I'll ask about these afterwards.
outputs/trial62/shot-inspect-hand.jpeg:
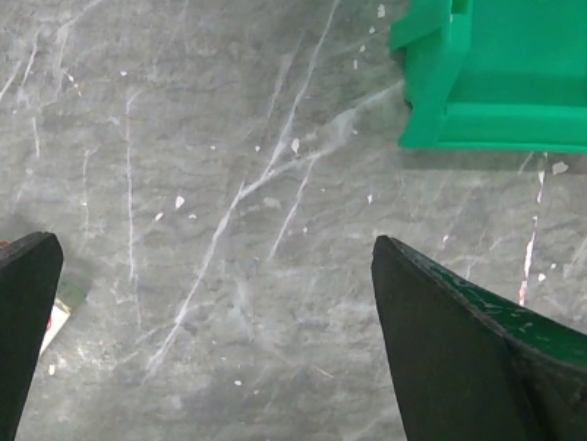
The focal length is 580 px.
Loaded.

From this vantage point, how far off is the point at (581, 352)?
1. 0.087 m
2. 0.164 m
1
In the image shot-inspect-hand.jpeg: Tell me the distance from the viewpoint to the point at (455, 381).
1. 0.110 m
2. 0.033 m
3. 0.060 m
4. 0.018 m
1
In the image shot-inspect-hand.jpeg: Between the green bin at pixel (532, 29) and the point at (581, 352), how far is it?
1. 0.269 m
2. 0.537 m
1
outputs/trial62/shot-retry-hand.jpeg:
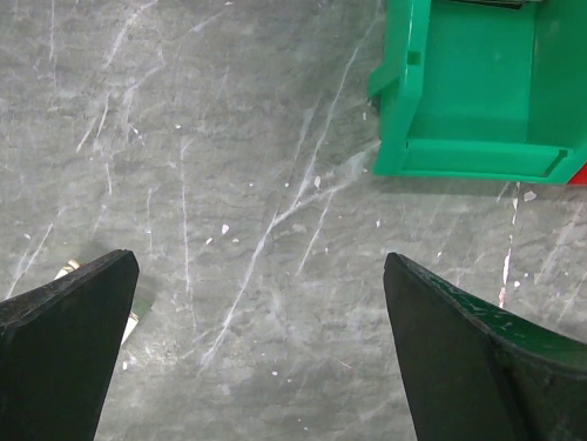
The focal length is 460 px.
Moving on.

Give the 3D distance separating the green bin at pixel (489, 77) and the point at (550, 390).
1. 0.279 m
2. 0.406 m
1
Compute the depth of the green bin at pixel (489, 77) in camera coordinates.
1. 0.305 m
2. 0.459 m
1
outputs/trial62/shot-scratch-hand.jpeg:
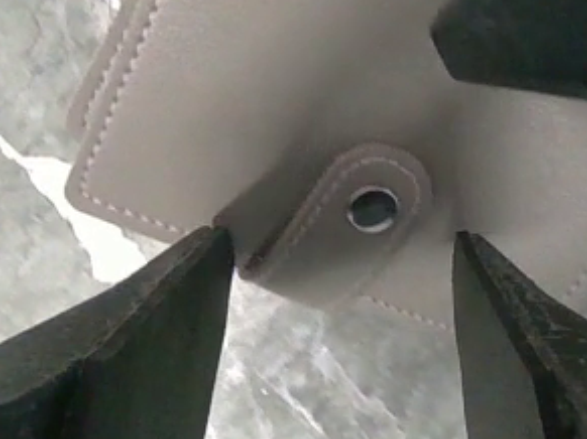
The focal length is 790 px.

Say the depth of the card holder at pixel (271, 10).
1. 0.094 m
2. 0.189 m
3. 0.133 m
3
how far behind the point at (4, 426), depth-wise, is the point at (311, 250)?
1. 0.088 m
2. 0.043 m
1
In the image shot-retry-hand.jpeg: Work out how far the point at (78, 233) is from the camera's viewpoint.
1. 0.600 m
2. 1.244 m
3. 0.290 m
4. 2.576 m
3
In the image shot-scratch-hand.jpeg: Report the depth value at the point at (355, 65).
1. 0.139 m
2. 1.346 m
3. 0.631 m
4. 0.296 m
1
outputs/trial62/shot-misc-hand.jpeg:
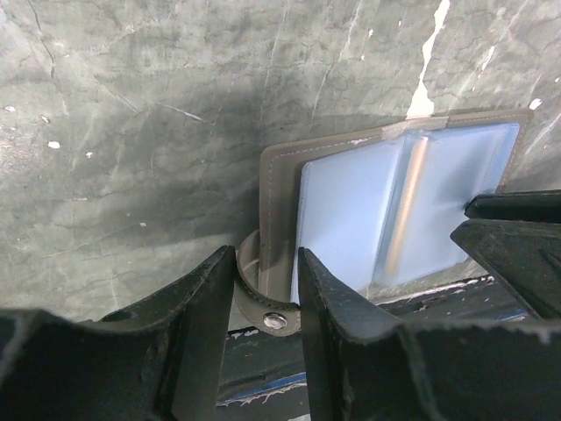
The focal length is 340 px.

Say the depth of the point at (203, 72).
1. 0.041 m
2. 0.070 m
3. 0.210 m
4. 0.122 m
4
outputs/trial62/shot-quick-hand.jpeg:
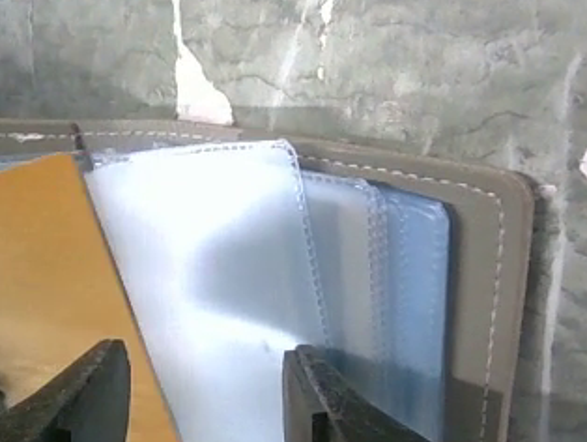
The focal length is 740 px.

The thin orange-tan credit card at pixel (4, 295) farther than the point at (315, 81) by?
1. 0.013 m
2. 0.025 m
2
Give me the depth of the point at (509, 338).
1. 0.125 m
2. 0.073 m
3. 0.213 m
1
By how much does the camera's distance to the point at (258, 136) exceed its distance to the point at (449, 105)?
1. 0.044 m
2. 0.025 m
2
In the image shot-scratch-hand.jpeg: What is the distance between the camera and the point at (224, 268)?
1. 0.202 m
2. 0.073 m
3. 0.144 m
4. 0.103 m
3
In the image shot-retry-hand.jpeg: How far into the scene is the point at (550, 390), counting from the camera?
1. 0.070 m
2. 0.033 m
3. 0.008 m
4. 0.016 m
1
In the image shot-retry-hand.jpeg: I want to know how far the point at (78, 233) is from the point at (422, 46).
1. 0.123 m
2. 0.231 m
2
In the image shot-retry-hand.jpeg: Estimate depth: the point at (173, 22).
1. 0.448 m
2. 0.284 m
2
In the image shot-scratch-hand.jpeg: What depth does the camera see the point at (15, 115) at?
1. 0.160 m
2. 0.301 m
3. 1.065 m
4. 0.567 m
1
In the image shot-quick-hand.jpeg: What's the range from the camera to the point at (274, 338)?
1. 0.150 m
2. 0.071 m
1
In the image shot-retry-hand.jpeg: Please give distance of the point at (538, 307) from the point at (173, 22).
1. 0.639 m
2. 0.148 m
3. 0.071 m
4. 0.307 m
4
